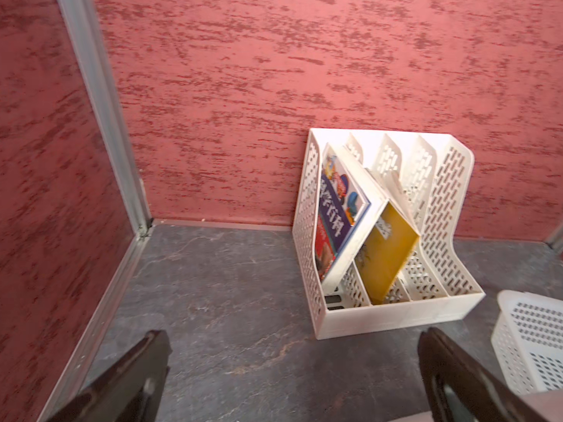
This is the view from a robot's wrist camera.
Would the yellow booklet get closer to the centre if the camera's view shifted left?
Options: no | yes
no
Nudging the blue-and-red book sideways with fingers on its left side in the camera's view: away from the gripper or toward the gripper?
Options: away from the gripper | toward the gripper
away from the gripper
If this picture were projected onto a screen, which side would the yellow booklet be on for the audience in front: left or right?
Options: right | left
right
